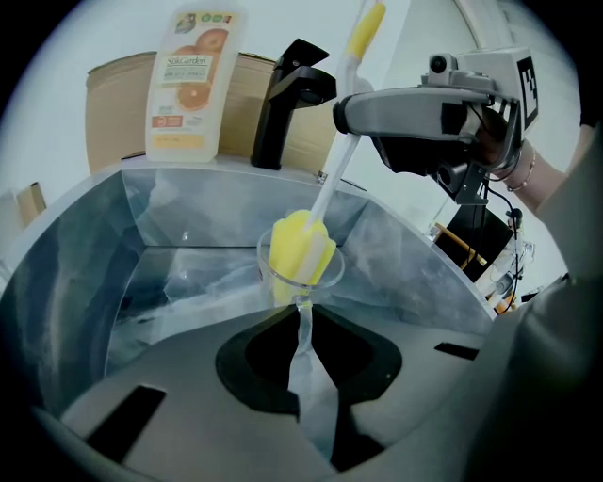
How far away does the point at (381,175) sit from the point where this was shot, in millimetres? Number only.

491

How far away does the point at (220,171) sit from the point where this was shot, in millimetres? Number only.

159

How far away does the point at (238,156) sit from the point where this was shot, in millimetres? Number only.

238

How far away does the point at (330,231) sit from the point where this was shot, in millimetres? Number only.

287

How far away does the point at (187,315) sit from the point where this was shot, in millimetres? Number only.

134

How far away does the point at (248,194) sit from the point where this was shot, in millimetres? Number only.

190

